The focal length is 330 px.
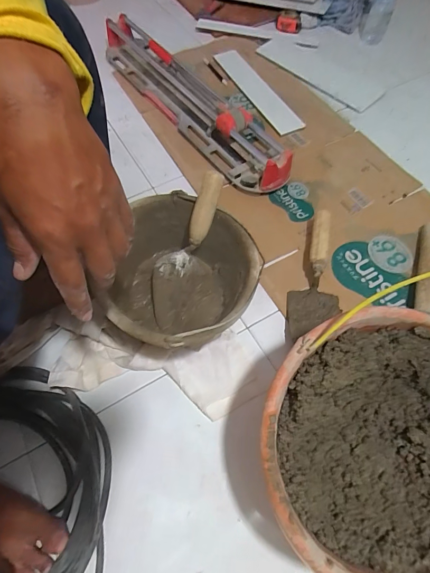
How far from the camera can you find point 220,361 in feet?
1.832

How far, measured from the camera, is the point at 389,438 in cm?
42.1

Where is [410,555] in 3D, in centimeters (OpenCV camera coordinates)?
(19.0, 26.1, 32.4)

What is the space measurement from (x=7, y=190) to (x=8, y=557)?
0.471 meters

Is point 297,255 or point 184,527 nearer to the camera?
point 184,527

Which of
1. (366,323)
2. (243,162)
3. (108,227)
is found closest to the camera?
(108,227)

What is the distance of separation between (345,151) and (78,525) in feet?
2.953

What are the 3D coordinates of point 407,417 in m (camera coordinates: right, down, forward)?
(0.247, 0.168, 0.428)

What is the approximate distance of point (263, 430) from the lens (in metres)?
0.346

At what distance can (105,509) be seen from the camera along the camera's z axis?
463mm

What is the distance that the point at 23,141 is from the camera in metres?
0.209

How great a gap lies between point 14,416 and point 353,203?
2.491 feet

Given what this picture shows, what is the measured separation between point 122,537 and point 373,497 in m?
0.331

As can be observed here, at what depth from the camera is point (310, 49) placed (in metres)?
1.080

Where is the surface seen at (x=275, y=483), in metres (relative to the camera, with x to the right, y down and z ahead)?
(0.059, 0.192, 0.325)

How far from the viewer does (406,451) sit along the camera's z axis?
1.340 ft

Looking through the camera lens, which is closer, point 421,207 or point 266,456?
point 266,456

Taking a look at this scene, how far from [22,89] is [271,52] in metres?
1.177

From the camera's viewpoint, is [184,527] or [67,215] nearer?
[67,215]

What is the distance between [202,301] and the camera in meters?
0.582

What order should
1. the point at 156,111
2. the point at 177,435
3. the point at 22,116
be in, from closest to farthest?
1. the point at 22,116
2. the point at 177,435
3. the point at 156,111

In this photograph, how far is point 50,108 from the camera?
0.213m

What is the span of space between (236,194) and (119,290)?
14.33 inches
